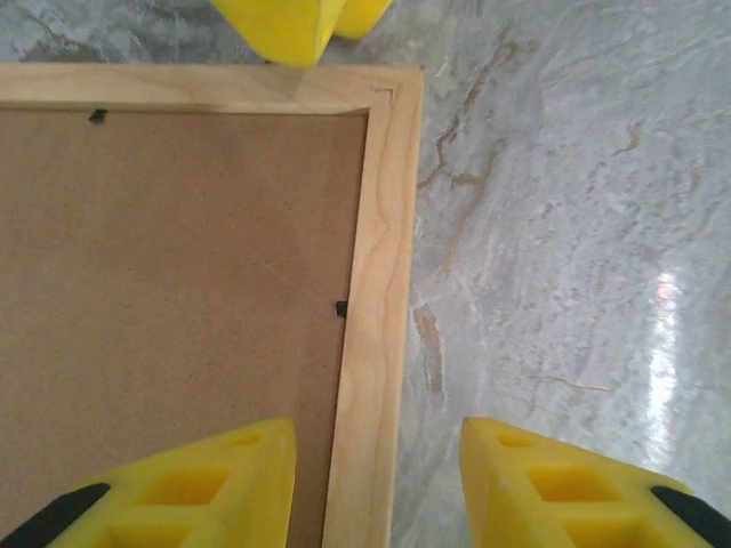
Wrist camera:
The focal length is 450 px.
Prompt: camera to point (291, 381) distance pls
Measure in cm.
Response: 12.2

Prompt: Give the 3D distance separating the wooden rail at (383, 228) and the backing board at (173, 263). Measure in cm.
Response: 6.5

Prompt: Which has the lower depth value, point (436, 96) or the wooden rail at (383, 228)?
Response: wooden rail at (383, 228)

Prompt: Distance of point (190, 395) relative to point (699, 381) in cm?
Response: 13.5

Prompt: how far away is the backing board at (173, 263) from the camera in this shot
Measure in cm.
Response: 13.5

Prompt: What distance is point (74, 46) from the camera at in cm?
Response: 17.0

